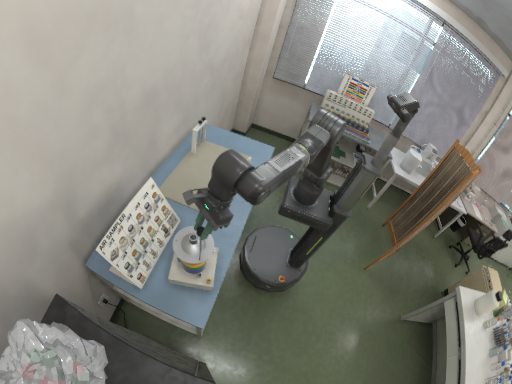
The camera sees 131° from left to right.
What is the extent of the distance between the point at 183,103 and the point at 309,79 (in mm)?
1791

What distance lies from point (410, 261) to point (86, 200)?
3200mm

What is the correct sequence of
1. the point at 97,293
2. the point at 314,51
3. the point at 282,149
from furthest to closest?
the point at 282,149
the point at 314,51
the point at 97,293

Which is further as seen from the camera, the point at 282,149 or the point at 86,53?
the point at 282,149

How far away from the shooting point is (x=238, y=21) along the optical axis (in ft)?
5.03

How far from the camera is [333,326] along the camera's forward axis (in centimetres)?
161.8

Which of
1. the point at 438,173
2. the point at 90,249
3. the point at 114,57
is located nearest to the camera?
the point at 114,57

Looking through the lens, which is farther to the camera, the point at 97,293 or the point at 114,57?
the point at 97,293

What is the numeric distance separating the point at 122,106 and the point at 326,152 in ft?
2.85

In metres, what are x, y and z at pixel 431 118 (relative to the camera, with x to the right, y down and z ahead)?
(2.352, -0.985, 2.234)

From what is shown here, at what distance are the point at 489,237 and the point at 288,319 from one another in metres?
4.12

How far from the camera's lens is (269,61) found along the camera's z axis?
8.293 ft

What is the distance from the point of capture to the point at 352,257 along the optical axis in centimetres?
214.9

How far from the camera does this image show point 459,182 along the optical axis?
57.25 inches

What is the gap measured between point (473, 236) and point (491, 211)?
4.834 feet

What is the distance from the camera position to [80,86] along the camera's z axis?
530 mm

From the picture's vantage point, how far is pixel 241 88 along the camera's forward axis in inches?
101.48

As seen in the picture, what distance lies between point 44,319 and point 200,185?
3.554ft

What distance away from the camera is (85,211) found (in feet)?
2.57

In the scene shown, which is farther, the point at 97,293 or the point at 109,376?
the point at 97,293

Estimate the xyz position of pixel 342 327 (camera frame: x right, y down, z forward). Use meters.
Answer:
(0.764, 1.196, 1.621)

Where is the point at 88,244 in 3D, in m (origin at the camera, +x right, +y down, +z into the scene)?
(-0.814, 0.255, 0.853)

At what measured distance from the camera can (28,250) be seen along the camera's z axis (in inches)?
18.72
